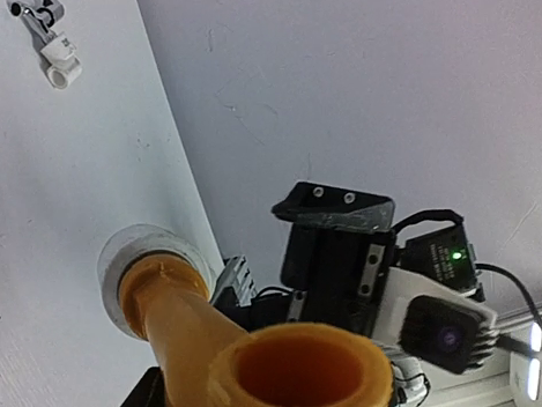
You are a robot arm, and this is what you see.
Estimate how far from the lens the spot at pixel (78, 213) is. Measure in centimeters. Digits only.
42.3
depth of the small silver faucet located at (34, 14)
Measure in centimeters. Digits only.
37.1
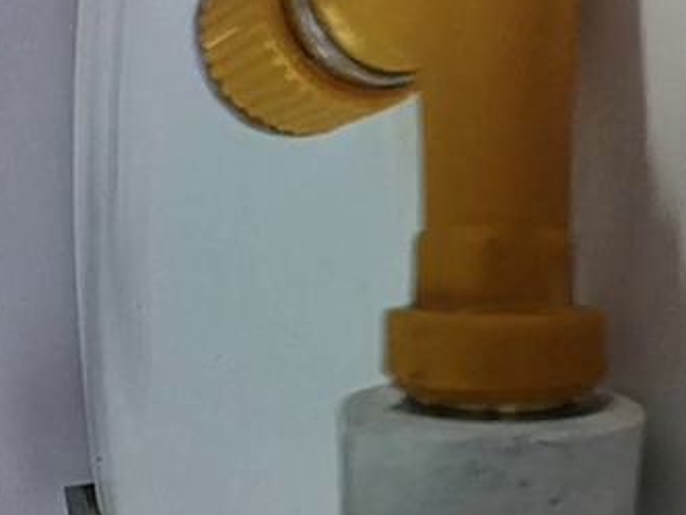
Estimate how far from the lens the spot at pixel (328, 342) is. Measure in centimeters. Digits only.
16.7
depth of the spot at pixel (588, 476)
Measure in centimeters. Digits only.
6.8
